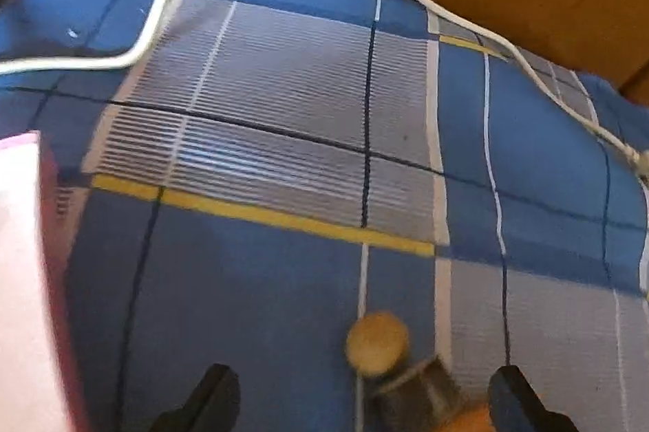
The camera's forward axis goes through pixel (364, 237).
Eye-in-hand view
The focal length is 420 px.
<question>In cm, what is the displacement from the camera's optical center to the carrot? Use the axes x right, y down, z forward.</question>
<answer>(3.8, 6.9, 15.9)</answer>
